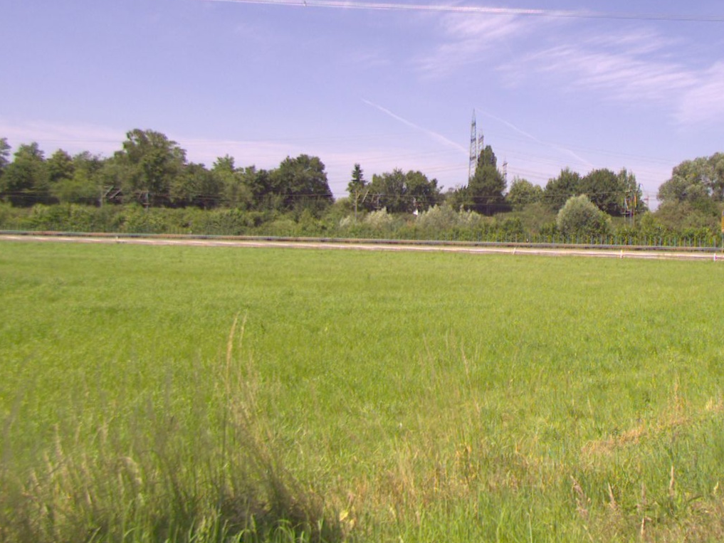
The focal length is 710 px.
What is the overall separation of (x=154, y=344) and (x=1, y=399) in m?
5.05

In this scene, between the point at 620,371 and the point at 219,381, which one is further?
the point at 620,371

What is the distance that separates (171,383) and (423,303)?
41.3 ft

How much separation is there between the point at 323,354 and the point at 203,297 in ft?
36.2

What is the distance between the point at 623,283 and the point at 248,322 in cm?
2289

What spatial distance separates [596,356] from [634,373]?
152 centimetres

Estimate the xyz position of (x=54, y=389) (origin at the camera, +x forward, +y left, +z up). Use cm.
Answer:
(1183, 463, -173)

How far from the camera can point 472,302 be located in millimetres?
24644

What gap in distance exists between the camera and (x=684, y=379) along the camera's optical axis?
12.2 m

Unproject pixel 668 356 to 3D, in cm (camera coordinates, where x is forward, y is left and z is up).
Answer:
(1491, -680, -184)

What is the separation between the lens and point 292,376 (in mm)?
12742

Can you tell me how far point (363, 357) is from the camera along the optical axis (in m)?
14.6

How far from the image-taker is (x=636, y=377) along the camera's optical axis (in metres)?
12.5

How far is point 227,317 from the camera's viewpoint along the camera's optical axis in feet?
64.8

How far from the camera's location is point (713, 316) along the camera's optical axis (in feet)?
69.5

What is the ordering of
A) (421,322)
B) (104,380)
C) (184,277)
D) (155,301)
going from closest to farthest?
1. (104,380)
2. (421,322)
3. (155,301)
4. (184,277)

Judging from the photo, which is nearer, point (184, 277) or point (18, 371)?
point (18, 371)

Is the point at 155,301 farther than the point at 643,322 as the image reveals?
Yes

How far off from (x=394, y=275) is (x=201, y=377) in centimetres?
2625

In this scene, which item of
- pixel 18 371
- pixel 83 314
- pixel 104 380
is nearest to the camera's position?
pixel 104 380

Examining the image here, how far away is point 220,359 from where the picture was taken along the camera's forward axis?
1398 centimetres

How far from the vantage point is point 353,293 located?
28.1 meters

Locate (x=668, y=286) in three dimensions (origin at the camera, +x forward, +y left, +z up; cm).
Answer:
(3299, -1509, -74)
